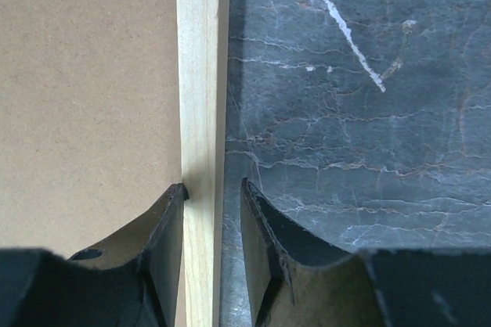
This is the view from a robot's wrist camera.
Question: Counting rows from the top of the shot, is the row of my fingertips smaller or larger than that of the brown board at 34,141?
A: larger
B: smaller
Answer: A

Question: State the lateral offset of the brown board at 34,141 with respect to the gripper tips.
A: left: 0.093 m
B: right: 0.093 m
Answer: A

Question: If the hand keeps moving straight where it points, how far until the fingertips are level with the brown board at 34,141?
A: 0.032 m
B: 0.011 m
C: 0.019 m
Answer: A

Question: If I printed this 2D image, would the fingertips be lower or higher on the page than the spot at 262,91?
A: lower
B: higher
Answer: A

